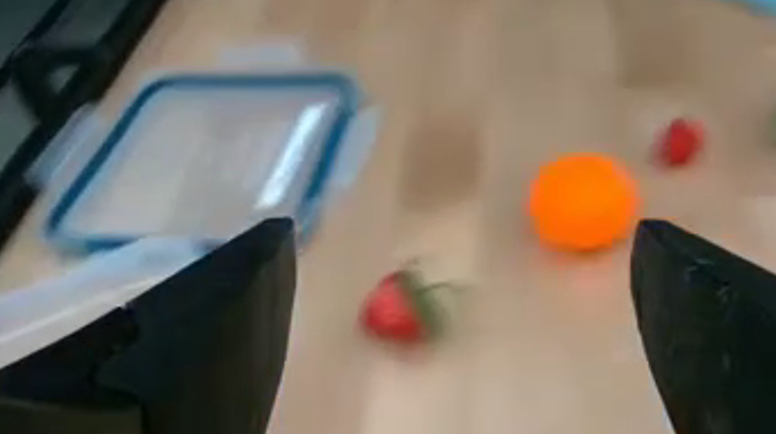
**Is the red berry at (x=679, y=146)'s center x pixel coordinate greater than the strawberry at (x=401, y=316)'s?
Options: no | yes**
yes

**Sliding the camera sideways to get the red berry out of the shot quickest, which way should it move, left or right?
Options: right | left**
left

**Which of the red berry or the strawberry at (x=401, y=316) would a wiper moving downward from the image's top border reach sooner?
Options: the strawberry | the red berry**
the red berry

